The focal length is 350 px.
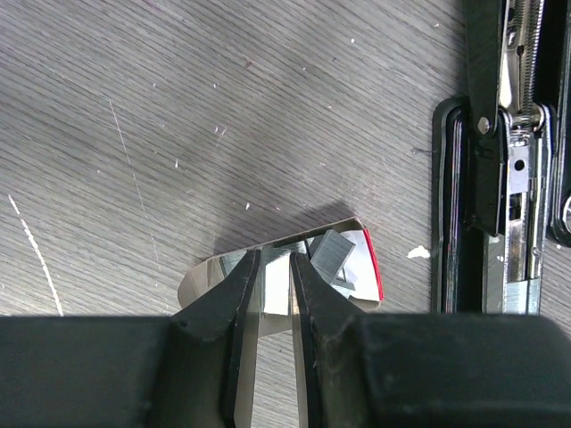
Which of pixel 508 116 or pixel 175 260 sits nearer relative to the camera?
pixel 508 116

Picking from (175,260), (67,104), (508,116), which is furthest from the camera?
(175,260)

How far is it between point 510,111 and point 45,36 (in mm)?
170

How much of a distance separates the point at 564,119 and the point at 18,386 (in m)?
0.180

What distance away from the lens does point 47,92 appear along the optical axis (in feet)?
0.445

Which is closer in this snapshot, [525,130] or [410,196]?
[525,130]

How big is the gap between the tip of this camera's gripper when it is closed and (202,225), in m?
0.036

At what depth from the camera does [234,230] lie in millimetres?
157

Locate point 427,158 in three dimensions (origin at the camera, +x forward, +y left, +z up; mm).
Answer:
(150, -63, 26)

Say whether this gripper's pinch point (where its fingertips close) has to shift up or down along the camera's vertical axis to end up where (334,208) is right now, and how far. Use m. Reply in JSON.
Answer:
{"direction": "up", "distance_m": 0.022}

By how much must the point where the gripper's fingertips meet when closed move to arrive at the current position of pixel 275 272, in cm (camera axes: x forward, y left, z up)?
(0.9, 0.0, -0.7)

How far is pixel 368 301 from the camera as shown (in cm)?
16.1

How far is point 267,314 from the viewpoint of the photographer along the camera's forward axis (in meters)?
0.167

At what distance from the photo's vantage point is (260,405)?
0.622 ft

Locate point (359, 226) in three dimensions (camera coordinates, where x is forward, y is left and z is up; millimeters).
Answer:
(148, -33, -4)

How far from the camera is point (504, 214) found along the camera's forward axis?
12.6 centimetres

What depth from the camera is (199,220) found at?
0.155 meters

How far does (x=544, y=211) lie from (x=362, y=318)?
12.6 cm

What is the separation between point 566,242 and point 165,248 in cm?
18.3

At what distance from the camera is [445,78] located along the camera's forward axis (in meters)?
0.139

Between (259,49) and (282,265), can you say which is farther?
(282,265)

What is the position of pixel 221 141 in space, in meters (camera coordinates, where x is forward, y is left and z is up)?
(0.144, 0.024, 0.032)

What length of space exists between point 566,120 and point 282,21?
0.118 meters

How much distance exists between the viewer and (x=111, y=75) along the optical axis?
0.441 ft

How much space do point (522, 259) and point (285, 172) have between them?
0.320 feet

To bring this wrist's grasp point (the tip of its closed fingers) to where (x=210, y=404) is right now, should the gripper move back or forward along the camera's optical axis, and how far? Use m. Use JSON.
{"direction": "back", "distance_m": 0.092}

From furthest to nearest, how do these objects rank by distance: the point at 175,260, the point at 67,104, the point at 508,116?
the point at 175,260, the point at 67,104, the point at 508,116
